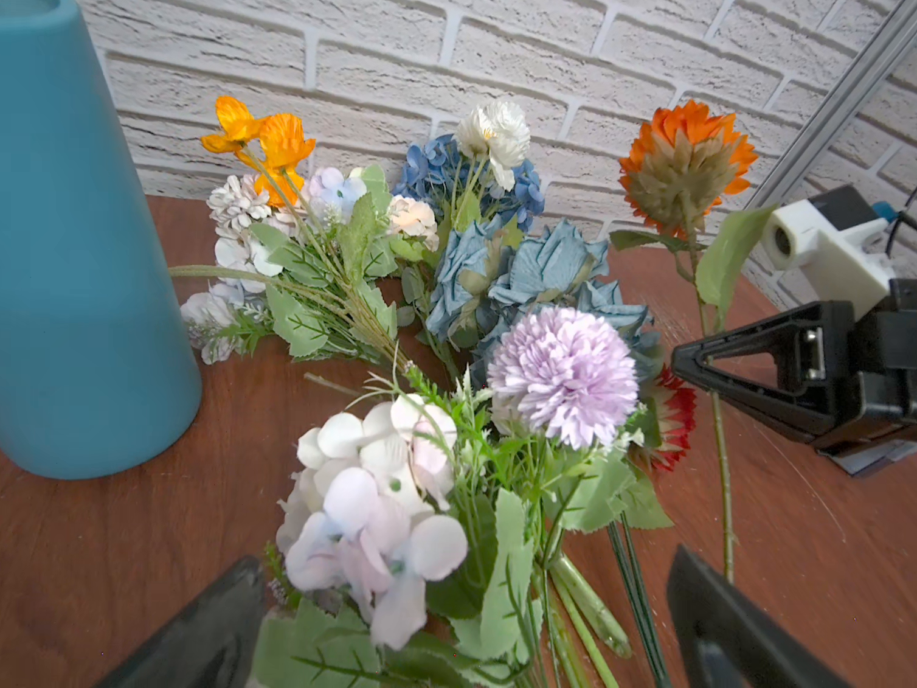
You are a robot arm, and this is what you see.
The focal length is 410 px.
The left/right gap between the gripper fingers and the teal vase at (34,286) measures 6.8 inches to the left.
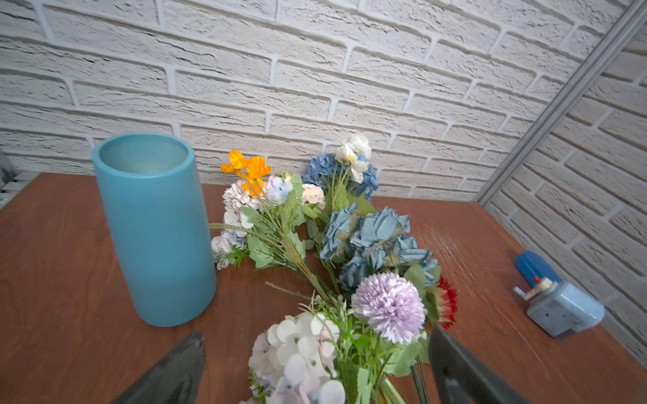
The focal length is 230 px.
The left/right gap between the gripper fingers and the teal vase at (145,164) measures 6.6 inches to the left.
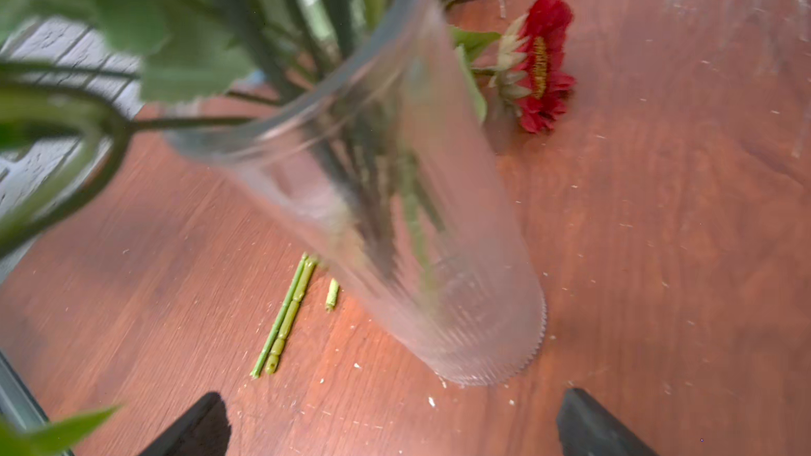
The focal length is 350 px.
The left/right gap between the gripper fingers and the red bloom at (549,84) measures 4.5 inches to the right.
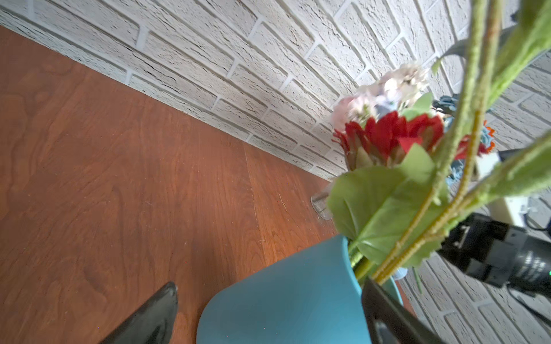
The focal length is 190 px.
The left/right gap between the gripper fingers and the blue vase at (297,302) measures 0.8 inches to the right.
